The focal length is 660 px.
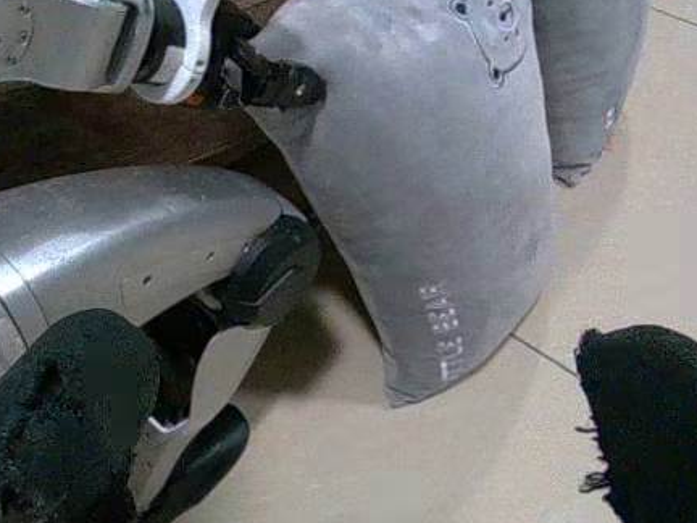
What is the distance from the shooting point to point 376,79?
45.2cm

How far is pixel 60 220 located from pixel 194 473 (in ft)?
1.309

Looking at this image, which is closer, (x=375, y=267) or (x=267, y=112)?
(x=267, y=112)

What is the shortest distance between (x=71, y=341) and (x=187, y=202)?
0.306 m

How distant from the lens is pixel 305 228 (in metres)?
0.479

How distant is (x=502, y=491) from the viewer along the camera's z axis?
634 mm

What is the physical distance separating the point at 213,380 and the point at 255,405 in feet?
0.562

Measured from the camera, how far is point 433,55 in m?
0.463

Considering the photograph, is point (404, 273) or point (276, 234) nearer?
point (276, 234)

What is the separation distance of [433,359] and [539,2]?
1.140ft

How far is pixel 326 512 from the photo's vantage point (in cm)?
63.1

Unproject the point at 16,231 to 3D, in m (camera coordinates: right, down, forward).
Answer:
(-0.157, -0.014, 0.304)

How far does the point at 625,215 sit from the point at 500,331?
22.7 cm

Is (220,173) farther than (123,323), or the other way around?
(220,173)

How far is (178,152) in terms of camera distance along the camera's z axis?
1.773 feet

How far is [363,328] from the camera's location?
2.375 ft

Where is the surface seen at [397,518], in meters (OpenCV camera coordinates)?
(0.047, 0.249, 0.626)

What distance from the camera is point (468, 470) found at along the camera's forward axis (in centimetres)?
64.5

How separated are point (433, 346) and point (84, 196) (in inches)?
15.16

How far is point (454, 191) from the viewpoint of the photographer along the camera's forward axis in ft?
1.706

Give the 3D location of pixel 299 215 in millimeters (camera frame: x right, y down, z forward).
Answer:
(-36, -33, 486)

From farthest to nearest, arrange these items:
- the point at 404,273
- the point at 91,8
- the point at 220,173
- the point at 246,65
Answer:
the point at 404,273
the point at 220,173
the point at 246,65
the point at 91,8

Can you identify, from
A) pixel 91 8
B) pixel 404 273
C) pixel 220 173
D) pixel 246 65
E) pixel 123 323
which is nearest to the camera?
pixel 123 323
